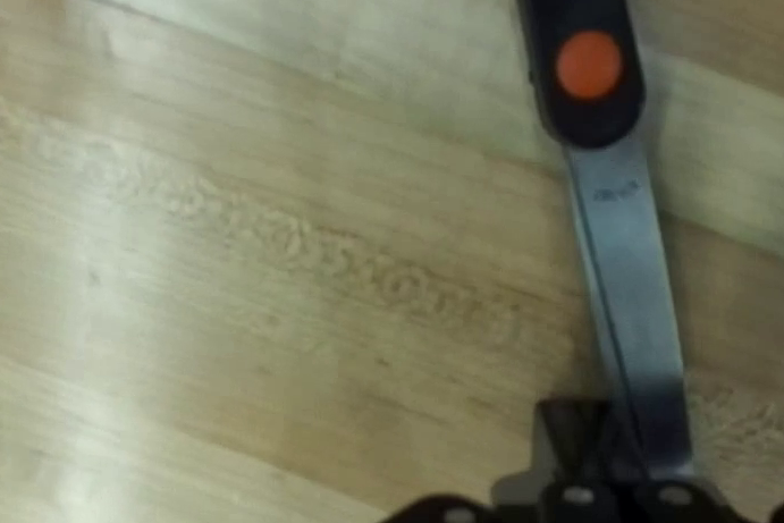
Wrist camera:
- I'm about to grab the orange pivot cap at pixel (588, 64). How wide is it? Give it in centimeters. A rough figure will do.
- 1cm
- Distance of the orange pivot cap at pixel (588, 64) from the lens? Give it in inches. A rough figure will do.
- 6in
